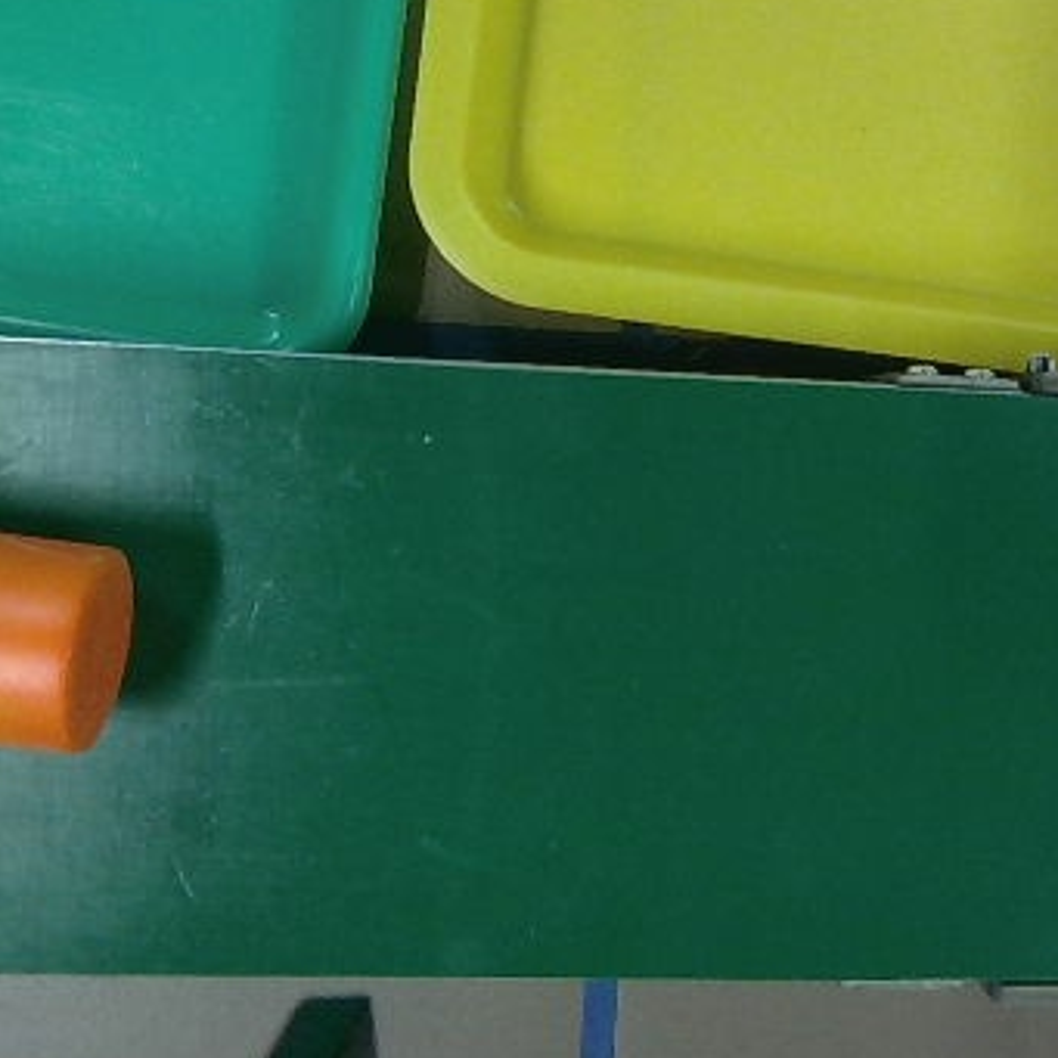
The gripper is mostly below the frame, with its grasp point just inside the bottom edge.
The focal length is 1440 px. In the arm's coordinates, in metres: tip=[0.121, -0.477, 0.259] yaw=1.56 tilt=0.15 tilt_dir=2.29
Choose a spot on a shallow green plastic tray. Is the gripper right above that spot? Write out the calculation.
Shallow green plastic tray: at (54, 17)
Where the gripper would land: (660, 733)
Offset right in the picture: about -0.155 m
Offset up in the picture: about 0.190 m
Picture right, in the arm's axes = (cos(yaw), sin(yaw)) = (cos(1.56), sin(1.56)) = (0.011, 1.000)
Picture up, in the arm's axes = (-sin(yaw), cos(yaw)) = (-1.000, 0.011)
Move = offset right * picture right + offset up * picture up = -0.155 * (0.011, 1.000) + 0.190 * (-1.000, 0.011) = (-0.192, -0.153) m
Target = tip + move = (0.121, -0.477) + (-0.192, -0.153) = (-0.071, -0.630) m
Distance to move = sqrt((-0.192)^2 + (-0.153)^2) = 0.246 m
Lined up (within 0.02 m)? 0.246 >= 0.02, so no
